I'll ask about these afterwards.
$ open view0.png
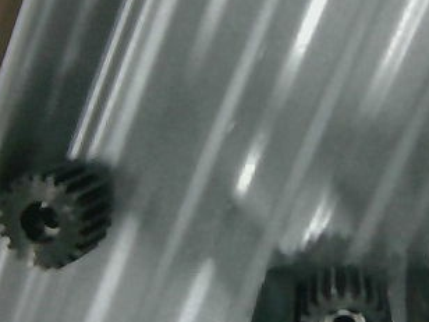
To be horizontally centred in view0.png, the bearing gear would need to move right.
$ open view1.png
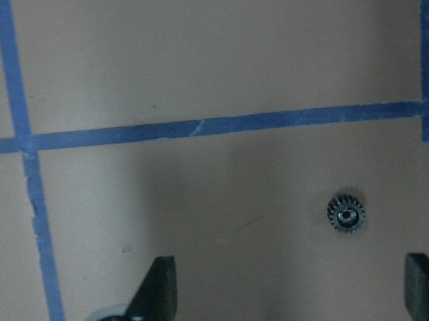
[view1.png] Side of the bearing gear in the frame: right.
